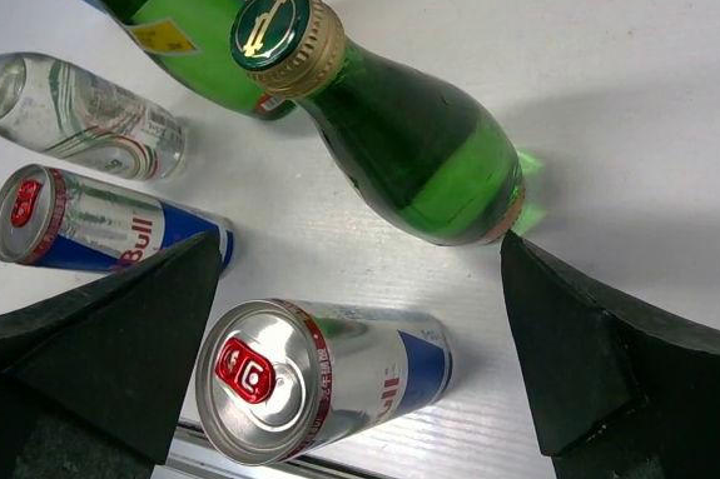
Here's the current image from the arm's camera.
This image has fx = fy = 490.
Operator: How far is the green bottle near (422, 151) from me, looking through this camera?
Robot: 0.168 metres
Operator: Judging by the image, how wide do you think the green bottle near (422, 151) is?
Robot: 0.041 metres
